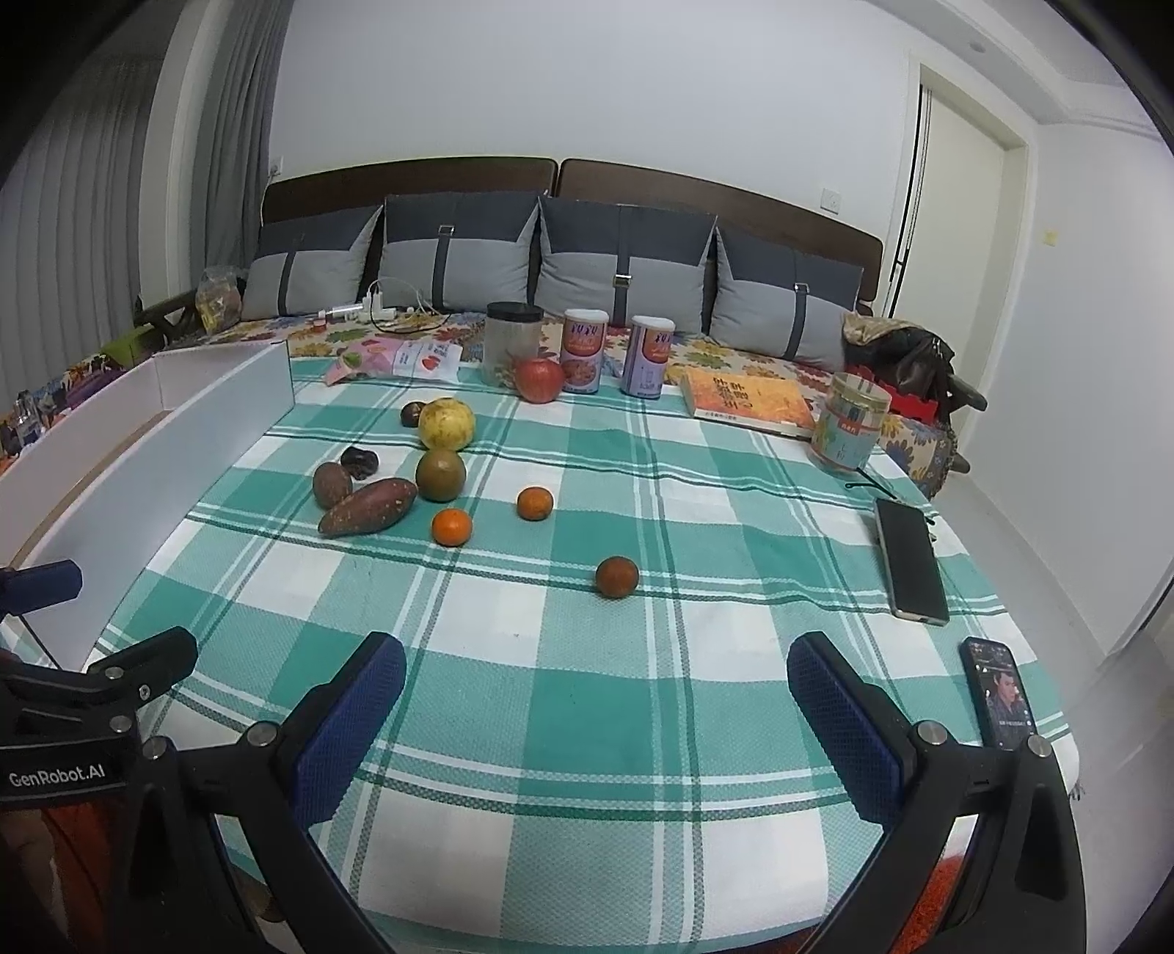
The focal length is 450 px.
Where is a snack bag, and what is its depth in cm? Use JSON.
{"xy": [397, 360], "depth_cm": 61.3}
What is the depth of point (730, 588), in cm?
36.1
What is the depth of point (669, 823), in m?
0.198
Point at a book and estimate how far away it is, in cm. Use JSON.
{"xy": [745, 401], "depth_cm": 66.0}
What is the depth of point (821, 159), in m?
1.228
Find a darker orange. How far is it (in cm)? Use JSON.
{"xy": [617, 577], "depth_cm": 32.4}
